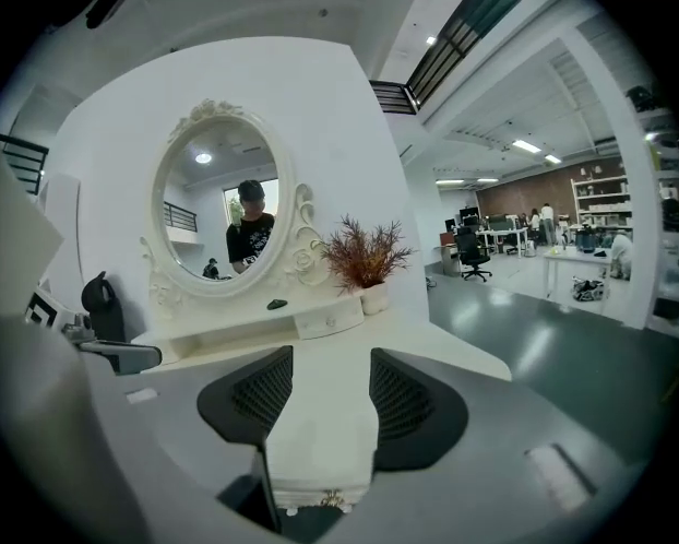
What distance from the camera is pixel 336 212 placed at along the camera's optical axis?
1.638 feet

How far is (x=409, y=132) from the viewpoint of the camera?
6.740 feet

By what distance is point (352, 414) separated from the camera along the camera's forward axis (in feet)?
0.598

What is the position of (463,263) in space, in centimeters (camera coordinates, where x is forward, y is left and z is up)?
(315.7, -273.3, 17.0)

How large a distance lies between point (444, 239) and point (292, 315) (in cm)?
438.5

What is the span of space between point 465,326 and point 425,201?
3.157 m

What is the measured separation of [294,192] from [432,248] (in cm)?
413.7

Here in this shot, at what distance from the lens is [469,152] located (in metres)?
2.584

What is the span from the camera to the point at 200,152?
0.394 metres

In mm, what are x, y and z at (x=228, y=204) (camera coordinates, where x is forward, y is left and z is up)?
(453, 361, 219)

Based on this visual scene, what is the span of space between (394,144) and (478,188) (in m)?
5.815

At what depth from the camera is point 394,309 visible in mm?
458

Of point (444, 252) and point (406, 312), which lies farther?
point (444, 252)

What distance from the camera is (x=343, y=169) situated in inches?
19.58

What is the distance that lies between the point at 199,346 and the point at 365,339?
532 mm

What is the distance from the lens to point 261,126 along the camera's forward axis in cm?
39.8

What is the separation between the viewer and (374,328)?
388mm

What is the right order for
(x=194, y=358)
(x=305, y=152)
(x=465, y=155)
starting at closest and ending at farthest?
(x=194, y=358) < (x=305, y=152) < (x=465, y=155)

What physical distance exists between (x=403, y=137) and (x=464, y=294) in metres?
2.802

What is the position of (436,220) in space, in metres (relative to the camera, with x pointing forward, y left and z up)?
(3.724, -2.441, 1.298)

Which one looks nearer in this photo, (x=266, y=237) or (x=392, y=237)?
(x=392, y=237)

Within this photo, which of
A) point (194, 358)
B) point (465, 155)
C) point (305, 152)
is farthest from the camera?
point (465, 155)

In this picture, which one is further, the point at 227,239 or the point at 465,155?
the point at 465,155
